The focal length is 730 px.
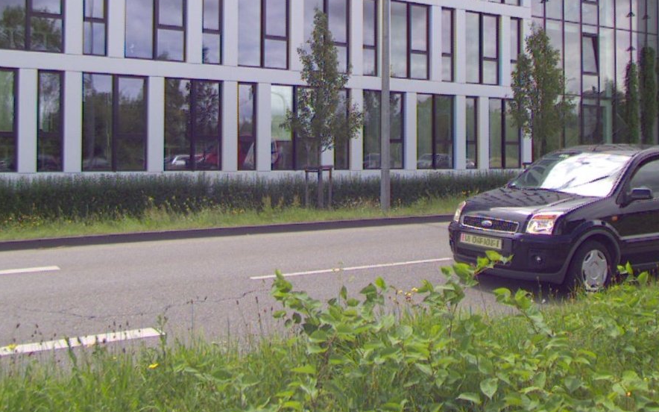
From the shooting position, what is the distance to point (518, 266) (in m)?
8.93

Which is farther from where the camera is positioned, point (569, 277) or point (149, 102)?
point (149, 102)

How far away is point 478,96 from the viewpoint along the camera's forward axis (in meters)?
31.8

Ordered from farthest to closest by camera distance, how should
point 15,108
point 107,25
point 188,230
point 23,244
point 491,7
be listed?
point 491,7
point 107,25
point 15,108
point 188,230
point 23,244

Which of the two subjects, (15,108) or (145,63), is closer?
(15,108)

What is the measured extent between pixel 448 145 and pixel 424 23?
5039mm

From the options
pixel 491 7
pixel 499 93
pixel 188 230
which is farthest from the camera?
pixel 491 7

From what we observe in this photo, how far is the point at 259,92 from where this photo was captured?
25688mm

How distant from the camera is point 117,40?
74.3 ft

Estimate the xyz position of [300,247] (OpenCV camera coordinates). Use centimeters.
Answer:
(-41, 54, 1027)

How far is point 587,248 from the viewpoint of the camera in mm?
7790

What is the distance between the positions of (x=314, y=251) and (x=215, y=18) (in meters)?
16.8

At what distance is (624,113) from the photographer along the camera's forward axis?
39473 mm

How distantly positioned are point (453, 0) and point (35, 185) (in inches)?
735

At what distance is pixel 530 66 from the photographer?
2639 cm

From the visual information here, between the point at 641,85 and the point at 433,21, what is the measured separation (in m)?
16.1

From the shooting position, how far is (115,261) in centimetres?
879

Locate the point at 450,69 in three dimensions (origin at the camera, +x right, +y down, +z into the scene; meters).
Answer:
(5.08, -5.53, 30.88)

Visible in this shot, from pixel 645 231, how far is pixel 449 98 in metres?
23.4

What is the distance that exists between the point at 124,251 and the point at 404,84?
21.2 m

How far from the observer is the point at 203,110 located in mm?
29220

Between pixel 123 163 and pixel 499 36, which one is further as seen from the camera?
pixel 499 36

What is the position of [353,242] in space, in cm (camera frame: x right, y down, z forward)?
(34, 51, 1079)
